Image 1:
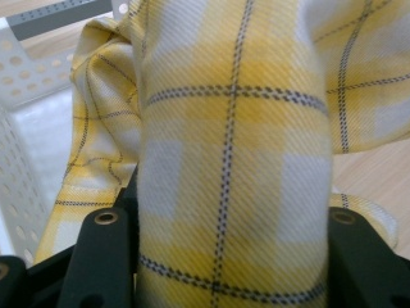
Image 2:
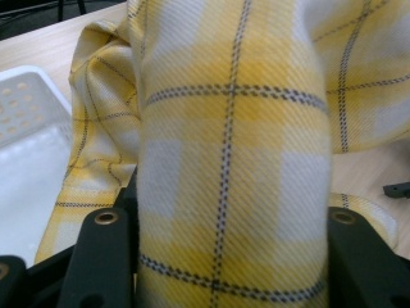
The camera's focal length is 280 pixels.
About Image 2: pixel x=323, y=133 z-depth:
6 cm
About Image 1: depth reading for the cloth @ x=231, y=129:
6 cm
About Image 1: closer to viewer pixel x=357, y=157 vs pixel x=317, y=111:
pixel x=317, y=111
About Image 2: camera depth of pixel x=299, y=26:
6 cm
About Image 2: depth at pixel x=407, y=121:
11 cm
